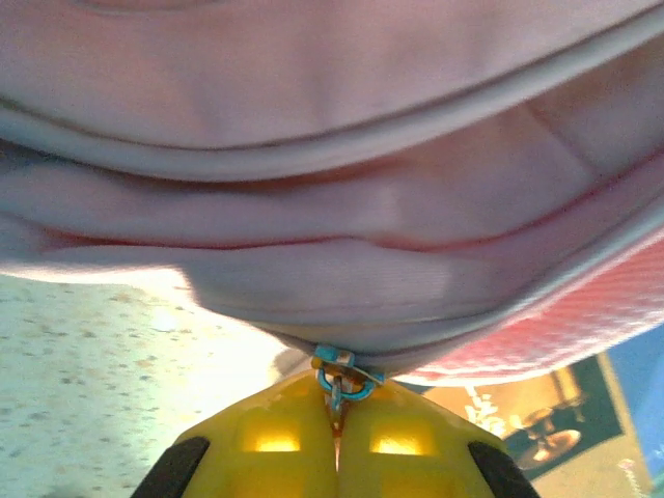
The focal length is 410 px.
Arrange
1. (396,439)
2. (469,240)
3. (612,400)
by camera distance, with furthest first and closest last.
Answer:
(612,400) > (469,240) > (396,439)

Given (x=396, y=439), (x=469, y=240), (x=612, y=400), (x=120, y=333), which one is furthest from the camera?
(x=612, y=400)

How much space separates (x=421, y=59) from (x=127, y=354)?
0.146m

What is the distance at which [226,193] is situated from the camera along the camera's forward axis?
4.62 inches

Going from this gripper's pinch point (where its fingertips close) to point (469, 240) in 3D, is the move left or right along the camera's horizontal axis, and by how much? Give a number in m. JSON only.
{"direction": "right", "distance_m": 0.037}

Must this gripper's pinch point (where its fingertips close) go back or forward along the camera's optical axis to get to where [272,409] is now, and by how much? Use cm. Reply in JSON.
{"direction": "back", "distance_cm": 2.0}

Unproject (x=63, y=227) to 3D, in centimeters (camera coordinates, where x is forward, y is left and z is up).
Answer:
(11.0, 7.4, 0.6)

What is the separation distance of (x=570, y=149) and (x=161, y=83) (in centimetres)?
12.6

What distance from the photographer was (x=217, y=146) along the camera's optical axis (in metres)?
0.119

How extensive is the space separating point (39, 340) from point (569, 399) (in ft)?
0.801

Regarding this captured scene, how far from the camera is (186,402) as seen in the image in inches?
6.48

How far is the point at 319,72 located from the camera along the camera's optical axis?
0.396 ft

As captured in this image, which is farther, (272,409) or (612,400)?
(612,400)

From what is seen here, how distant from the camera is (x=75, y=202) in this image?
11.3 cm

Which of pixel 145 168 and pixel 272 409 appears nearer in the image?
pixel 272 409

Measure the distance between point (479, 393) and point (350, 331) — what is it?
0.131m

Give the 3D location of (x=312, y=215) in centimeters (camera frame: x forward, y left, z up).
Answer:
(11.3, 0.5, 0.9)

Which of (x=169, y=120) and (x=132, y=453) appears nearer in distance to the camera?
(x=169, y=120)

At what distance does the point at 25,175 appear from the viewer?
11.4cm

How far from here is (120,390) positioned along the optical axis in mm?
155

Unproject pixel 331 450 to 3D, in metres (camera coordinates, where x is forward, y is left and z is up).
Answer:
(0.062, 0.000, -0.031)

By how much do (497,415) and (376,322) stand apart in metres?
0.147

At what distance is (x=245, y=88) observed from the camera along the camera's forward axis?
0.121 metres

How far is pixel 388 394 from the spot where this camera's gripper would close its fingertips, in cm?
1.9

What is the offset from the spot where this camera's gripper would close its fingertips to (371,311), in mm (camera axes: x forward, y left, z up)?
(5, -8, 19)

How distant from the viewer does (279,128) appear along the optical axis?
4.76 inches

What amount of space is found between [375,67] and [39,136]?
0.326 feet
